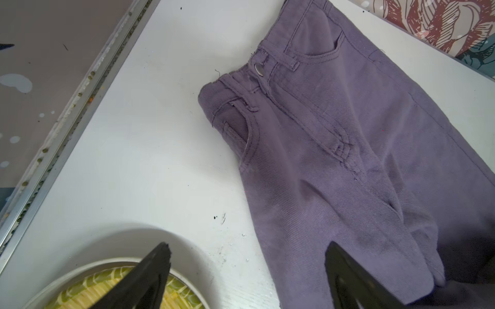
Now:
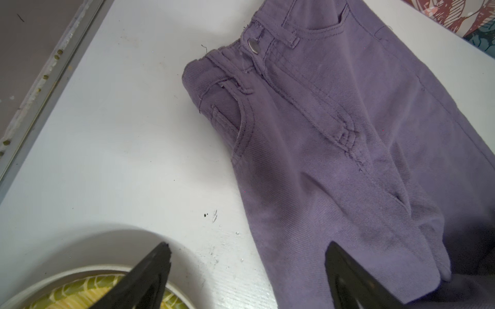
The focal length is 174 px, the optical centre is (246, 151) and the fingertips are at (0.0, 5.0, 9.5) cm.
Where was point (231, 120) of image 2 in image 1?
[240, 134]
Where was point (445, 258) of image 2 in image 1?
[439, 264]
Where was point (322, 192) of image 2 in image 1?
[319, 198]
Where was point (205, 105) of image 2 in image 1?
[217, 120]
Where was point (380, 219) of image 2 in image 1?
[374, 224]
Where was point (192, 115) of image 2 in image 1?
[206, 128]
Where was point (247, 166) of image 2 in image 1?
[253, 173]
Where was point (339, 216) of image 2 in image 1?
[336, 220]
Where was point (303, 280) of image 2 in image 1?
[301, 276]
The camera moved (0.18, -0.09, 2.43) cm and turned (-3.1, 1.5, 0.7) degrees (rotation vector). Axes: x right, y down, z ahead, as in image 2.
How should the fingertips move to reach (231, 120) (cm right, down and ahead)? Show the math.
Same point in image 1: (240, 134)
Lens distortion: small
Corrected for the turn = (240, 134) rotated by (3.1, -1.5, -0.7) degrees = (235, 125)
Shift in y = 125 - 120 = 5 px, too small to triangulate
Depth by eye ≈ 15.2 cm
Right of the camera ≈ -1.3 cm
Down from the camera ≈ -2.5 cm
From the fingertips = (right, down, depth) - fingertips = (-1.3, -2.5, 15.2) - (0.0, 5.0, 9.5) = (-1.3, -7.5, 5.7) cm
Would the fingertips close on that exact spot? no
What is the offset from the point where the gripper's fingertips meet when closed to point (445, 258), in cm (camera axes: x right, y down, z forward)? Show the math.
Same point in image 1: (439, 264)
Lens distortion: small
Corrected for the turn = (439, 264) rotated by (3.1, -1.5, -0.7) degrees = (425, 246)
Shift in x = 425 - 445 = -20 px
Pixels from centre = 425 - 246 = 179 px
Depth = (focal length * move right - pixels from centre * move ahead) / shift = (174 * 0.18 - 179 * 2.43) / (-20) = (31.32 - 434.97) / (-20) = -403.65 / (-20) = 20.2 cm
Right of the camera ≈ 23.2 cm
Down from the camera ≈ 11.8 cm
From the fingertips = (right, down, depth) - fingertips = (23.2, 11.8, 20.2) - (0.0, 5.0, 9.5) = (23.2, 6.8, 10.7) cm
Would the fingertips close on that exact spot? no
